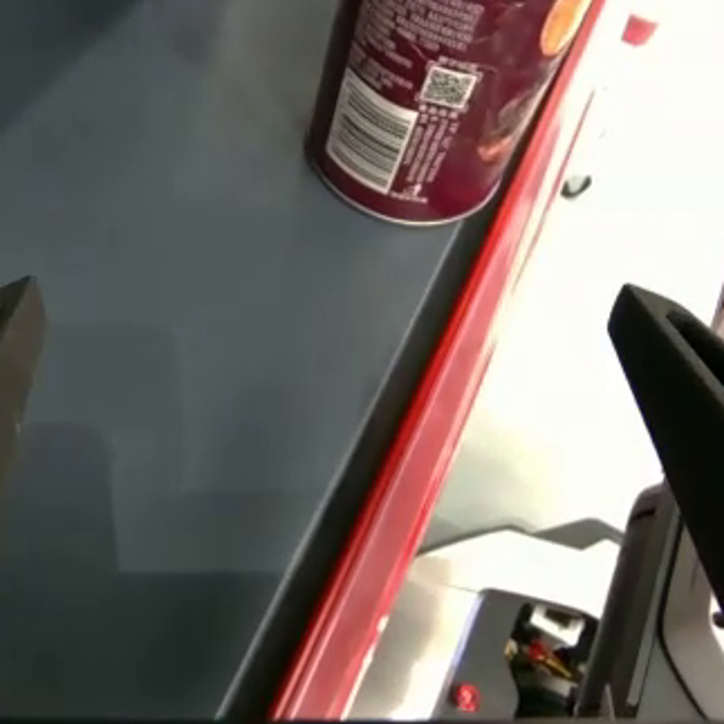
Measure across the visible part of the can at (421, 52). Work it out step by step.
Real span ≈ 6.2 cm
Edges: (334, 31), (550, 83)
Span in the image = √((550 − 334)² + (83 − 31)²) = 222 px
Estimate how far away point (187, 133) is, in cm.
24.1
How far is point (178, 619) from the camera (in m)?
0.169
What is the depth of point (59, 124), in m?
0.238
